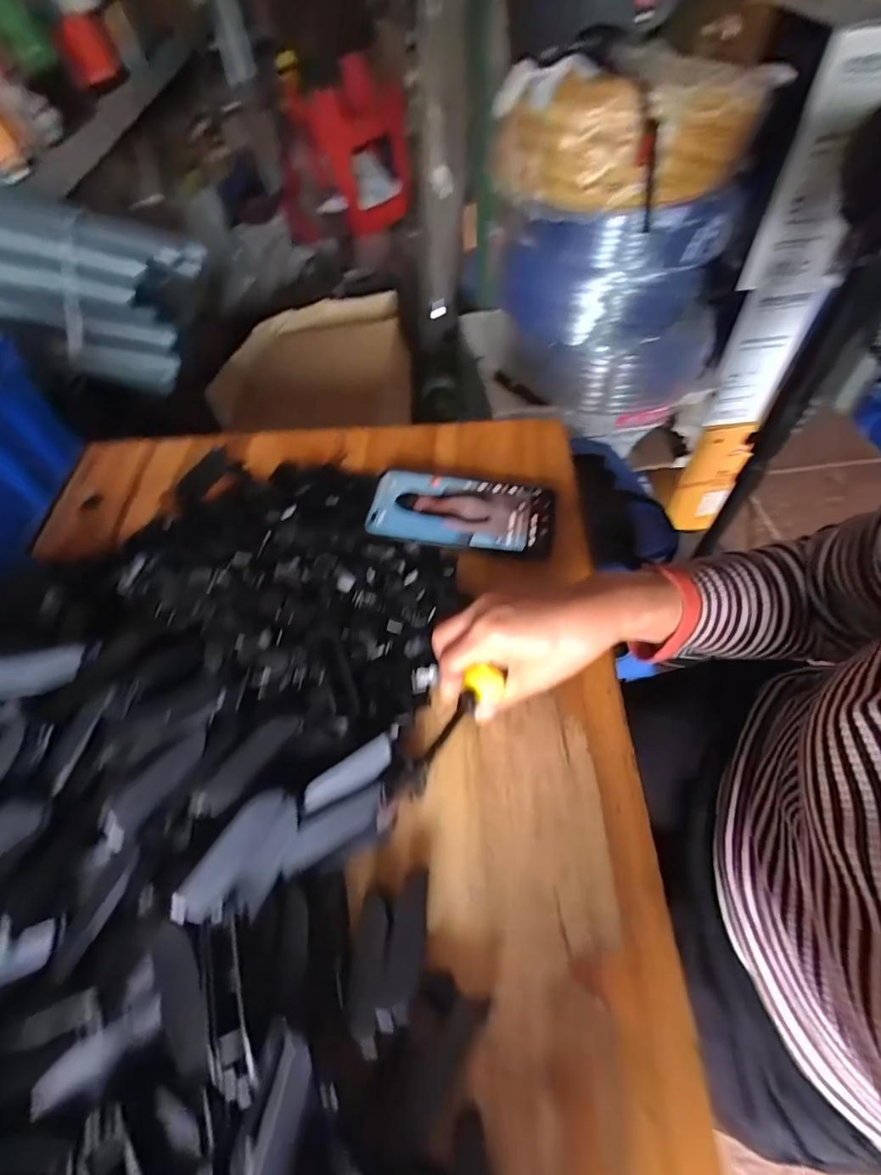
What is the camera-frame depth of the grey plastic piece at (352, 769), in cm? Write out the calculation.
Edge pixels: (303, 808), (391, 747)
Actual span across the line of sight ~ 6.5 cm
Span in the image = sqrt((391 - 303)**2 + (808 - 747)**2) = 107 px
Focal length ~ 500 px
Depth = focal length * actual span / span in the image = 500 * 6.5 / 107 = 30.4 cm
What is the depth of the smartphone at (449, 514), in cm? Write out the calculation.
Edge pixels: (371, 502), (554, 526)
Actual span across the line of sight ~ 16.3 cm
Span in the image = sqrt((554 - 371)**2 + (526 - 502)**2) = 185 px
Depth = focal length * actual span / span in the image = 500 * 16.3 / 185 = 44.1 cm
